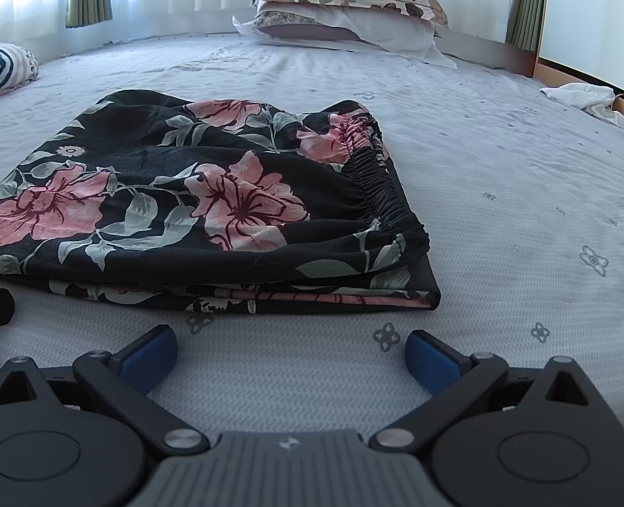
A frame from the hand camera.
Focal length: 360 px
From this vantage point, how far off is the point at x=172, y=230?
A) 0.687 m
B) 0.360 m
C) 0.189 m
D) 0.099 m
C)
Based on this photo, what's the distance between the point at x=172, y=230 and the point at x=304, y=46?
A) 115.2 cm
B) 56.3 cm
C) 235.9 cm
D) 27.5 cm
A)
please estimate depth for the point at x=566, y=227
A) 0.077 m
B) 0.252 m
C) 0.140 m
B)
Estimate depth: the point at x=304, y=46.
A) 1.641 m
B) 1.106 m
B)
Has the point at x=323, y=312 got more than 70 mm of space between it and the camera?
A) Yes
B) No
A)
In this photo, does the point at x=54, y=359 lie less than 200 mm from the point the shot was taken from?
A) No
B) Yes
B)
